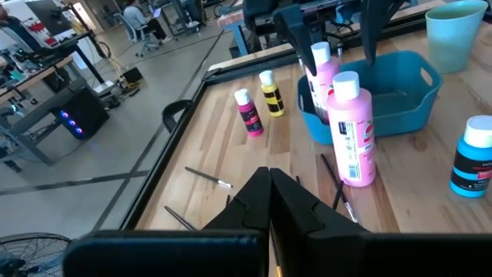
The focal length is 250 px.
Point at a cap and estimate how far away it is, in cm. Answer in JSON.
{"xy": [477, 137], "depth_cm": 24.3}
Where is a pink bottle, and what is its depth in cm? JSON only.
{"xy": [350, 105], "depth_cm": 27.1}
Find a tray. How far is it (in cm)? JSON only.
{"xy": [403, 93], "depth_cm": 45.4}
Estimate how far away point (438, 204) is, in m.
0.294
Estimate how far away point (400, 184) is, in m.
0.330
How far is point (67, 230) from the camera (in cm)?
186.1
